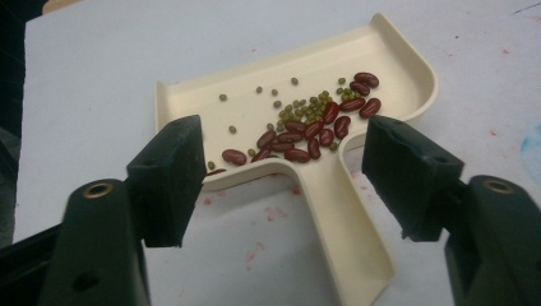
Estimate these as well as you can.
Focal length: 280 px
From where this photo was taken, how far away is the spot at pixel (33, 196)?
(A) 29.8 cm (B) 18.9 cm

B

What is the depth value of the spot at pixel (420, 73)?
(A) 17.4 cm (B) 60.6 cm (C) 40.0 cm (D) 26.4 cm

A

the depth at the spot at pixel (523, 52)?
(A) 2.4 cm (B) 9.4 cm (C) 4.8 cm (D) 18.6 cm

D

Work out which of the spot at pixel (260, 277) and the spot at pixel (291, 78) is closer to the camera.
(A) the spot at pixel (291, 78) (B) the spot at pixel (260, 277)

B

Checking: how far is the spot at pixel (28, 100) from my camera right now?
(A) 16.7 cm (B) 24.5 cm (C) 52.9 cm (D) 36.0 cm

B

